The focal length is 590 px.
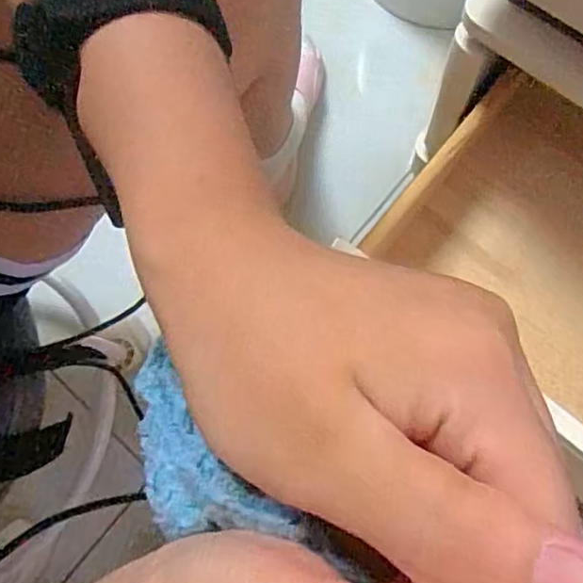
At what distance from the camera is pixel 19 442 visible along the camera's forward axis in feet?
1.55

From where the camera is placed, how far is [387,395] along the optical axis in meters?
0.12

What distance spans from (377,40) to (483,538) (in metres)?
0.78

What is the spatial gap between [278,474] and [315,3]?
0.77 meters

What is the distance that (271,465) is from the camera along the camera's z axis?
0.13 metres

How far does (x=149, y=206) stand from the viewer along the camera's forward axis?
15.8 centimetres

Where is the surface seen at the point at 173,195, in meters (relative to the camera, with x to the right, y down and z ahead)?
(-0.030, -0.026, 0.155)

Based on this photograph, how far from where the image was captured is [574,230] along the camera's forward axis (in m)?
0.50

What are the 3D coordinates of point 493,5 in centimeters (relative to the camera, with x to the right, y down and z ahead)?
(14.5, -20.4, 38.5)

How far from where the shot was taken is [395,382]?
4.84 inches

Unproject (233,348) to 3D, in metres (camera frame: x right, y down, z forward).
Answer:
(-0.012, 0.011, 0.135)

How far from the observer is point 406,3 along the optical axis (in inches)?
28.41

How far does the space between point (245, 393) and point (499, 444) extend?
0.05 meters

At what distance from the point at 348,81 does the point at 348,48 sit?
0.162ft

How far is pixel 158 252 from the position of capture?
0.506 ft

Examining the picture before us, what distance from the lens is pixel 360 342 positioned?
0.417 feet
